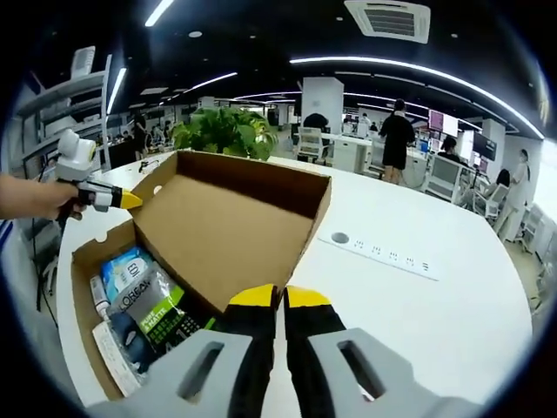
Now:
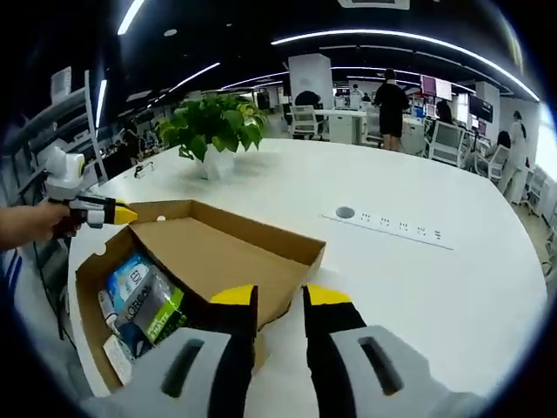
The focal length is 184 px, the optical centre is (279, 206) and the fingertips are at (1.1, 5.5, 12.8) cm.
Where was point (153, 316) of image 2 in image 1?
[149, 310]
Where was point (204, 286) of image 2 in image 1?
[208, 288]
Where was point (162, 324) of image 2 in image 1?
[158, 318]
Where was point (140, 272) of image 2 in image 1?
[138, 265]
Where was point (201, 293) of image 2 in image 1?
[204, 293]
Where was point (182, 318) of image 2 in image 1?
[179, 314]
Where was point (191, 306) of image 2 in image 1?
[189, 304]
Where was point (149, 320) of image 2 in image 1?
[144, 313]
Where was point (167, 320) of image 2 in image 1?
[164, 315]
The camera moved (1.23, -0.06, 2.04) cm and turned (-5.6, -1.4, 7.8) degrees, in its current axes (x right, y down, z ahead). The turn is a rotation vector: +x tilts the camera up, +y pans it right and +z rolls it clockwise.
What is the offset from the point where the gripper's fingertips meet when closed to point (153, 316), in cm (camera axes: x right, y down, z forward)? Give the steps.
Match in image 1: (149, 310)
Lens distortion: too large to triangulate
Depth by eye ~ 13.9 cm
Right of the camera ~ -13.8 cm
Down from the camera ~ 12.2 cm
From the fingertips = (right, down, depth) - fingertips = (-13.8, 12.2, 13.9) - (1.1, 5.5, 12.8) = (-14.9, 6.7, 1.1) cm
If I closed now, would that point be between the fingertips? no
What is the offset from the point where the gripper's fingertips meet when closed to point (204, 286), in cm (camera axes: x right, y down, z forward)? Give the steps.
Match in image 1: (208, 288)
Lens distortion: too large to triangulate
Depth by eye ~ 15.5 cm
Right of the camera ~ -7.2 cm
Down from the camera ~ 7.8 cm
From the fingertips = (right, down, depth) - fingertips = (-7.2, 7.8, 15.5) - (1.1, 5.5, 12.8) = (-8.3, 2.3, 2.7) cm
If I closed now, would that point be between the fingertips? no
